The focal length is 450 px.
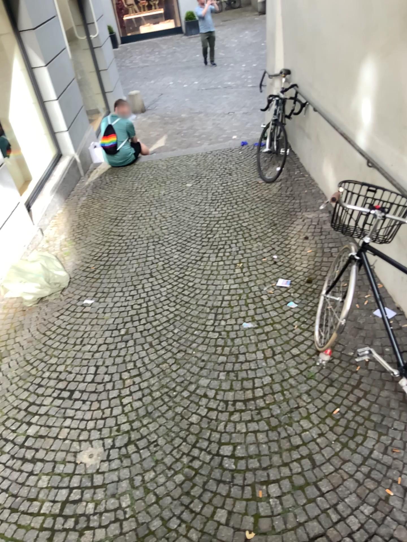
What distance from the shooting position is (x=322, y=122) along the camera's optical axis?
166 inches

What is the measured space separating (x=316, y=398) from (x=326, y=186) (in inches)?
96.8

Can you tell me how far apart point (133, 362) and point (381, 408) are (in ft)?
5.08

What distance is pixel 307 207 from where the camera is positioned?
4.50m

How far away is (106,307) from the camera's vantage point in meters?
3.57

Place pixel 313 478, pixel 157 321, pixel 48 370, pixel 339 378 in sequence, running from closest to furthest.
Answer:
pixel 313 478, pixel 339 378, pixel 48 370, pixel 157 321

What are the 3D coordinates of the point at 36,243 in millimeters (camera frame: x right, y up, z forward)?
(-1674, 219, 4504)

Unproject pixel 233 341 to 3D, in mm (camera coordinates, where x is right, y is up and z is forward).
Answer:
(208, -514, 3041)

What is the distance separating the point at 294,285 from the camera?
3.47 meters

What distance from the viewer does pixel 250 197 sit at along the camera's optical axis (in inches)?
194

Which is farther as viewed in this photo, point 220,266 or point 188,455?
point 220,266

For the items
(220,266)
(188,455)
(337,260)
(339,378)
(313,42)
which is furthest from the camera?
(313,42)

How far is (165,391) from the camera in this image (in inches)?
108

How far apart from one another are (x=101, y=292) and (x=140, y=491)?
1.85m

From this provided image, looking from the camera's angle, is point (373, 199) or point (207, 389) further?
point (373, 199)

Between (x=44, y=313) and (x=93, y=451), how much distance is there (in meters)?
1.46

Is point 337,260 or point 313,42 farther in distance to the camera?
point 313,42

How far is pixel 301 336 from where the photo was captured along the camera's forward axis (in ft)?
9.78

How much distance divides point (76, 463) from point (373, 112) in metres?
2.75

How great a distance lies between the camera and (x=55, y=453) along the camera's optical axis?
8.11 feet

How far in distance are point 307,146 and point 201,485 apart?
12.3 ft

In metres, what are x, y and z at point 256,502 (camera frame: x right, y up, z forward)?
(0.25, -1.11, 2.10)

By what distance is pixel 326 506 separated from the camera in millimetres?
2029
